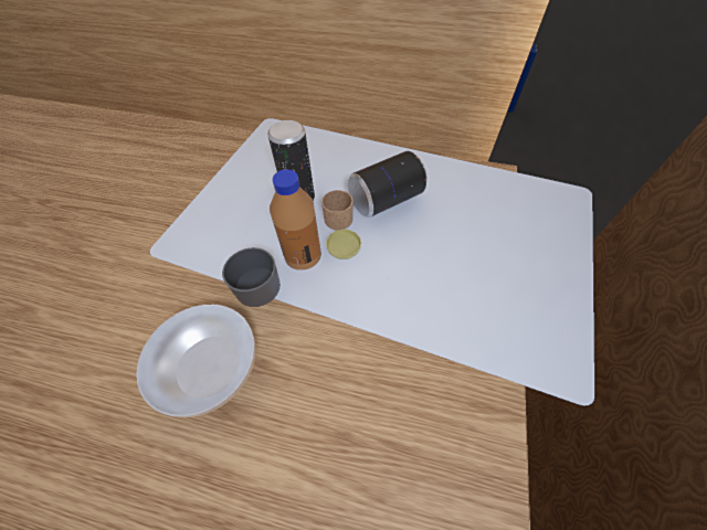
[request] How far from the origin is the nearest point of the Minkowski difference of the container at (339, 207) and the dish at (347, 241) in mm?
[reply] 7 mm.
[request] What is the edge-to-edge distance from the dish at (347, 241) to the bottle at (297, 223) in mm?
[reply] 9 mm.
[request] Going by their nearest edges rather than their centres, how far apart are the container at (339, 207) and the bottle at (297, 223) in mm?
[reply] 36 mm.
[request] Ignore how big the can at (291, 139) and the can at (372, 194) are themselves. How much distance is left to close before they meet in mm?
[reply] 57 mm.
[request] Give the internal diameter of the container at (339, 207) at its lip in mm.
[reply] 44 mm.
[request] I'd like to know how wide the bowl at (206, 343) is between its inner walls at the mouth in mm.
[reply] 127 mm.
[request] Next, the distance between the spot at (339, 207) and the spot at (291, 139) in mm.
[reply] 141 mm.
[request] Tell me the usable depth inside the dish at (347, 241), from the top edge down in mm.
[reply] 8 mm.
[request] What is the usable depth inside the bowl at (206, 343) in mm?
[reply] 38 mm.
